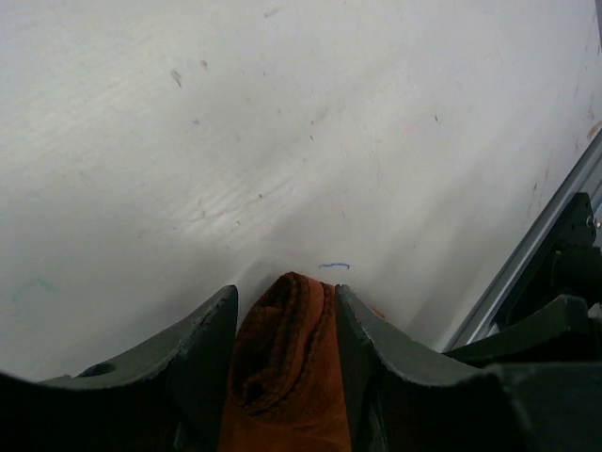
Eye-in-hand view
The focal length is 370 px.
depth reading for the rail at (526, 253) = 36.1 centimetres.
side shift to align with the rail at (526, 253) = Right: 22.7 centimetres.
